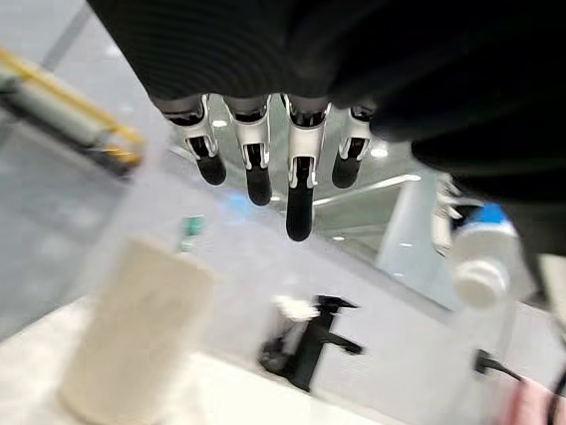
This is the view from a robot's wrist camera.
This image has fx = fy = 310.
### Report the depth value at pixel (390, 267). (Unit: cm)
Roughly 75.6 cm.

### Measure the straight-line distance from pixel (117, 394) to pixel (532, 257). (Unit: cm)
Roughly 24.8 cm.

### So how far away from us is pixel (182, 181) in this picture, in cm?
Roughly 57.3 cm.

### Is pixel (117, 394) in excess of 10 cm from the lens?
Yes.

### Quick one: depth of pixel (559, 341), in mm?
Roughly 1012 mm.

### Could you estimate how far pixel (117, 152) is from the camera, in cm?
Roughly 51.1 cm.

